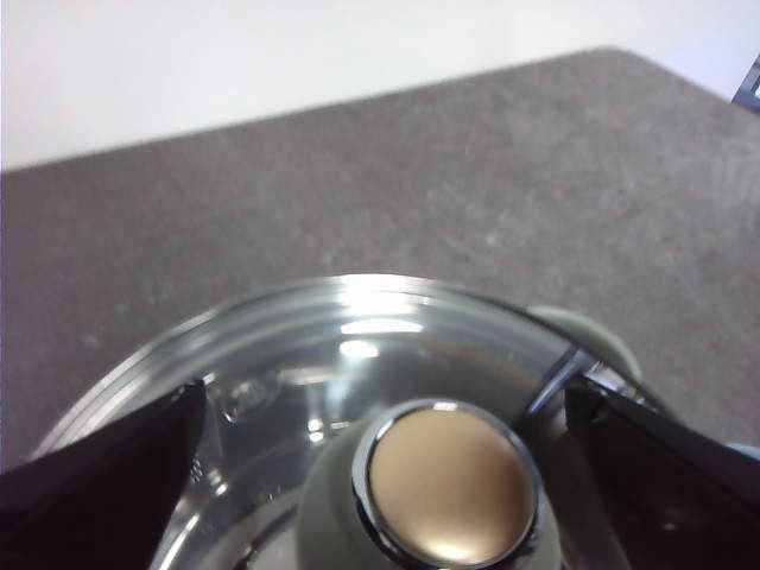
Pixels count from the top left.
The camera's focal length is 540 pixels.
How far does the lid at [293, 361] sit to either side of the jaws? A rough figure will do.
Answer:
0.04 metres left
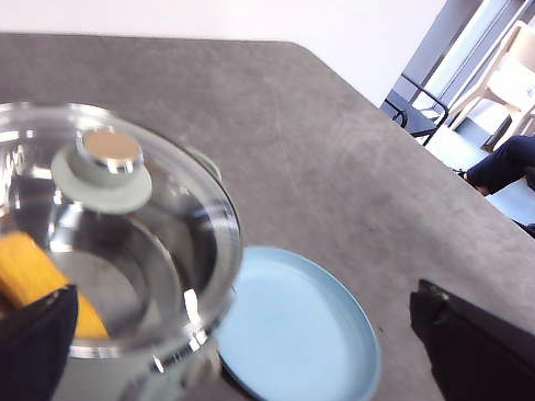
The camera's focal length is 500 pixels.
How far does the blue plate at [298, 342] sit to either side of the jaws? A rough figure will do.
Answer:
0.05 metres right
